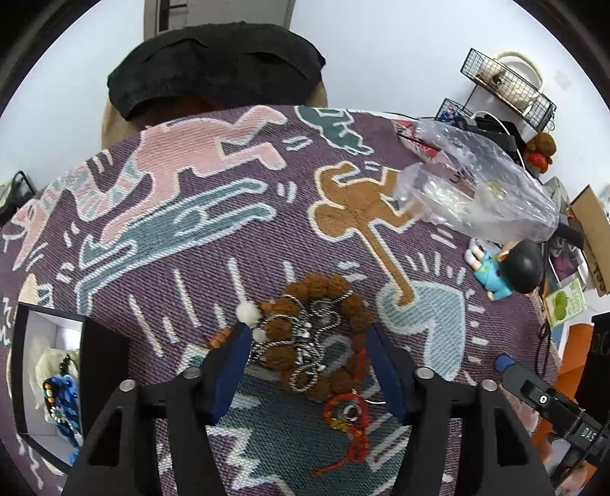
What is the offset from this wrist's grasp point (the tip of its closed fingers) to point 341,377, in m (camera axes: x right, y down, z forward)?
(0.024, 0.042, 0.018)

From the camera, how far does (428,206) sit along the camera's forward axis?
9.09 inches

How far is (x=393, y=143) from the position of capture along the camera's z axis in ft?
1.158

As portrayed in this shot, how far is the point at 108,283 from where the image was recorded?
15.7cm

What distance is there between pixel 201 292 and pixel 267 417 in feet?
0.354

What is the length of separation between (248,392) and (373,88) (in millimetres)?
1099

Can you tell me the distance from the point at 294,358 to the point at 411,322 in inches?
4.52

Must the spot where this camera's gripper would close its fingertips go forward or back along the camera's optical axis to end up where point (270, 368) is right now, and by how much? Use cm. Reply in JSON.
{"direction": "forward", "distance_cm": 2.6}

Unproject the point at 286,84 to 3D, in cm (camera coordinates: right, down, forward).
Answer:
(-4.3, -36.8, 37.2)

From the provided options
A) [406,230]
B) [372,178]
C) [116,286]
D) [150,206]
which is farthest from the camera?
[372,178]

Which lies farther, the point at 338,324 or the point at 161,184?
the point at 161,184

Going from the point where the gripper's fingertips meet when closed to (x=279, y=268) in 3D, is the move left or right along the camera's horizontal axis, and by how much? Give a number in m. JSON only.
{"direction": "left", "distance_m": 0.023}

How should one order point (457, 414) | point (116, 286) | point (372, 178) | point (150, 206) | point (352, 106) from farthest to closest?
1. point (352, 106)
2. point (372, 178)
3. point (150, 206)
4. point (116, 286)
5. point (457, 414)

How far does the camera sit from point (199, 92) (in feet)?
1.114

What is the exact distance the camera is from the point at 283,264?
20.1 centimetres

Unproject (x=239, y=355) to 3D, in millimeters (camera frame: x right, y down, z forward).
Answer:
(-29, 39, 95)

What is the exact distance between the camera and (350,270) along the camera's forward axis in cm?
21.1

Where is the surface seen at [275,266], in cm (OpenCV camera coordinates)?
(-2.7, 0.1, 19.9)

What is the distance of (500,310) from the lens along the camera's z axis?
0.221 meters

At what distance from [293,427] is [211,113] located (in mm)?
354

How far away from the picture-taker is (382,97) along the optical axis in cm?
76.0

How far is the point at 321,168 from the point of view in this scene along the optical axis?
10.78 inches

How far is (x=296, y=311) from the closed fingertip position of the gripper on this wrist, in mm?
34

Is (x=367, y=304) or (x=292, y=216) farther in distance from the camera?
(x=292, y=216)

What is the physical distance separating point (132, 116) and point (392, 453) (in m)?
0.600

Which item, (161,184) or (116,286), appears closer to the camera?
(116,286)

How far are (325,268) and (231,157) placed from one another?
0.184 m
